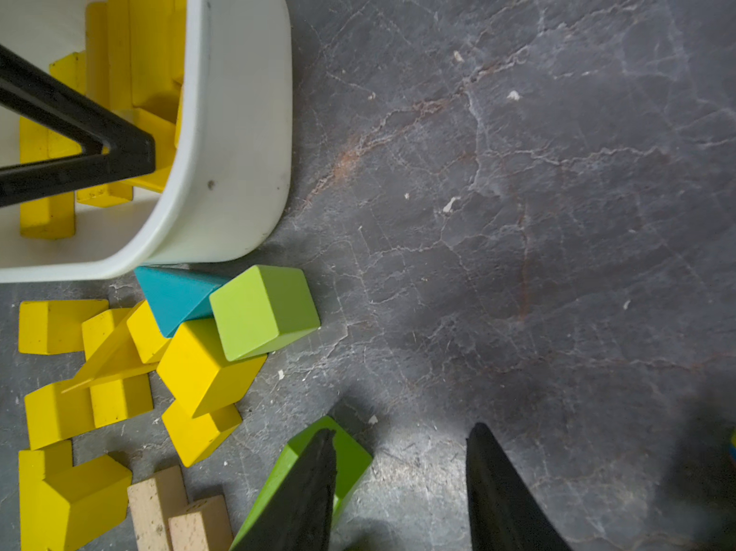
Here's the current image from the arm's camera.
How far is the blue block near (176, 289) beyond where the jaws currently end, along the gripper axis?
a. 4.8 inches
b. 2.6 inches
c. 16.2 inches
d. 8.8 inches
b. 2.6 inches
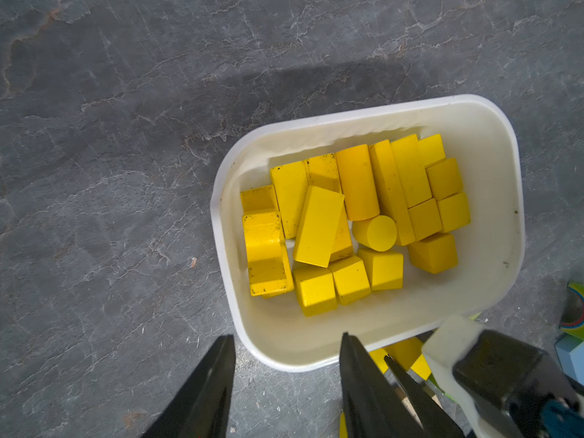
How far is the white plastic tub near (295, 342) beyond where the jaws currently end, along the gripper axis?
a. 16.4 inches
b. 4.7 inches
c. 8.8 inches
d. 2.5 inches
d. 2.5 inches
